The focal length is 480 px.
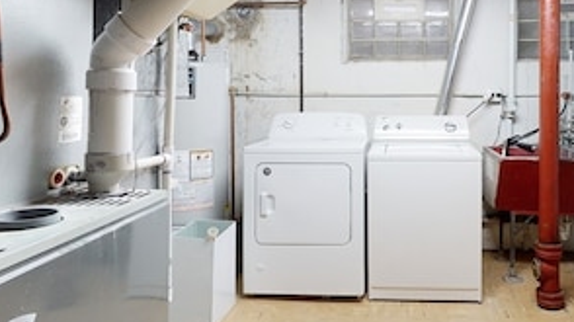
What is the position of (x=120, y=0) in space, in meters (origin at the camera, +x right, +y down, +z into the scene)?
(-0.64, -0.65, 1.98)

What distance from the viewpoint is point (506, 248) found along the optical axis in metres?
3.60

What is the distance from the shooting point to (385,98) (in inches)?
143

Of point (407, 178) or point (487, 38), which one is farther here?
point (487, 38)

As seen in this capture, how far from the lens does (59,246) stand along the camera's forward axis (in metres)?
1.17

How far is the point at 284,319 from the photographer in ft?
9.35

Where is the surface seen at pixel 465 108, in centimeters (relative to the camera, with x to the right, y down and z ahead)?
(139, -41, 351)

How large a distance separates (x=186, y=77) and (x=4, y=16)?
1.49 m

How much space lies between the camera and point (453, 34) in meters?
3.42

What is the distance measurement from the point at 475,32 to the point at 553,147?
4.04ft

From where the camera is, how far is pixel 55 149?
1656 millimetres

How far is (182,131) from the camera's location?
118 inches

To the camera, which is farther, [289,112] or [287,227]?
[289,112]

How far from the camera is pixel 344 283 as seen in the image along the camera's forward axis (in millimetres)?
3004

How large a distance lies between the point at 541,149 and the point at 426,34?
1363mm

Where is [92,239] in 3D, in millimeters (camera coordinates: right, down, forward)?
(-437, 170, 1262)

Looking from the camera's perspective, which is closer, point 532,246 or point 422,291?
point 422,291

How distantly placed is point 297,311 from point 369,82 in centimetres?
172

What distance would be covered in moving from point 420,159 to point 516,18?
4.88ft

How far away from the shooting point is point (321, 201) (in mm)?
2969

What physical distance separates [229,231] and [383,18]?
196cm
